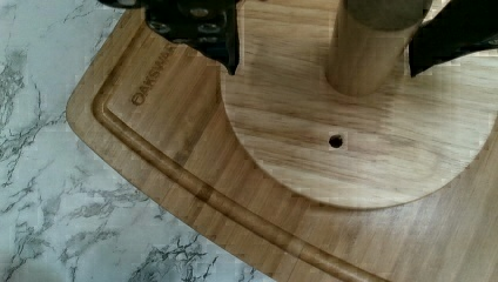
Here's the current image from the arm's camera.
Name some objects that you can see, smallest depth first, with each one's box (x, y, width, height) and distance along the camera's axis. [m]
round wooden paper towel holder: [222, 0, 276, 209], 0.185 m
wooden cutting board: [67, 11, 431, 270], 0.220 m

